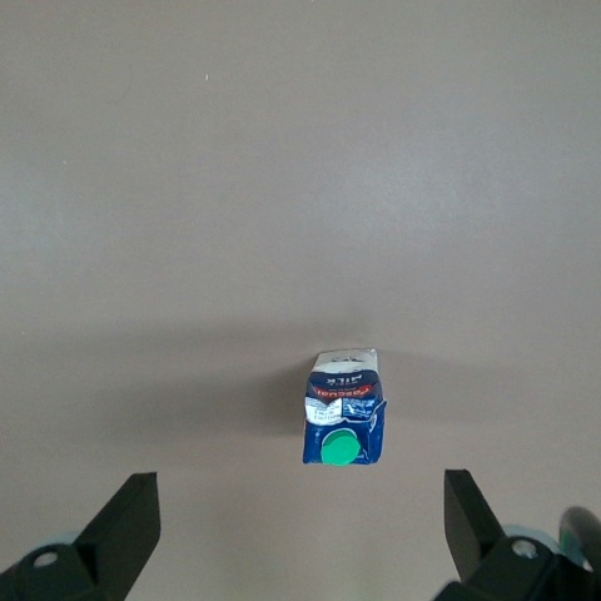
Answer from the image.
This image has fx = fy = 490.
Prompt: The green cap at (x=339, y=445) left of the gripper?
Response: no

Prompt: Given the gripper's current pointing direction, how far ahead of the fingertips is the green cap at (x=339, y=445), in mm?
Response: about 244 millimetres

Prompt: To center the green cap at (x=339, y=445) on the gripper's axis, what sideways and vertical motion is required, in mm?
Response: right: 19 millimetres, down: 92 millimetres

